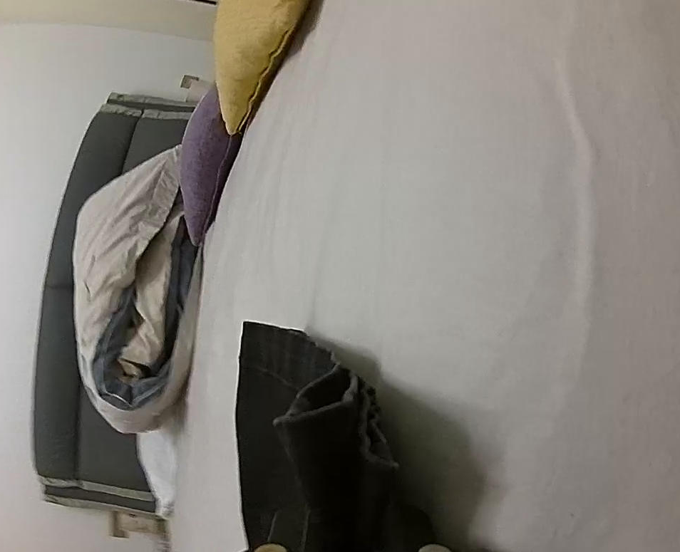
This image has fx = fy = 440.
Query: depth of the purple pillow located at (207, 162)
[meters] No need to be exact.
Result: Around 1.01 meters
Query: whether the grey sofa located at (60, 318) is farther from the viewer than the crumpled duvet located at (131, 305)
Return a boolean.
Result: True
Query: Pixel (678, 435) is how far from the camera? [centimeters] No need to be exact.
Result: Around 6 centimeters
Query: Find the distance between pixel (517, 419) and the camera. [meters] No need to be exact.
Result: Around 0.09 meters
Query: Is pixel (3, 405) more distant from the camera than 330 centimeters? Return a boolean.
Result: False
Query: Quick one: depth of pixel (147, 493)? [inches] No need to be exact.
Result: Around 75 inches
